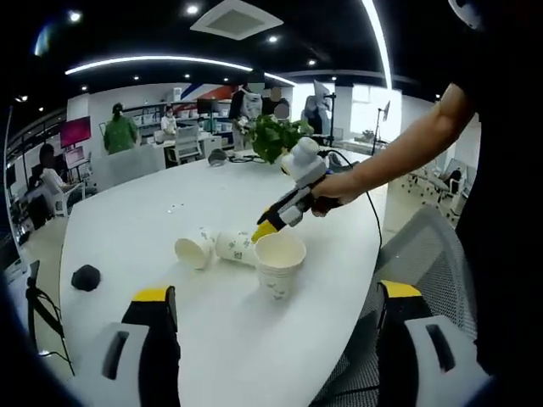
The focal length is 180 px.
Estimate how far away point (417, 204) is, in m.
2.50
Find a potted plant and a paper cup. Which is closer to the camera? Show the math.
Potted plant: at (272, 136), depth: about 80.0 cm
Paper cup: at (234, 245), depth: about 31.7 cm
Compare the depths: 31.7 < 80.0
Closer: paper cup
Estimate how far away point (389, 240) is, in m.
0.37
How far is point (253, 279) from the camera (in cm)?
30.9
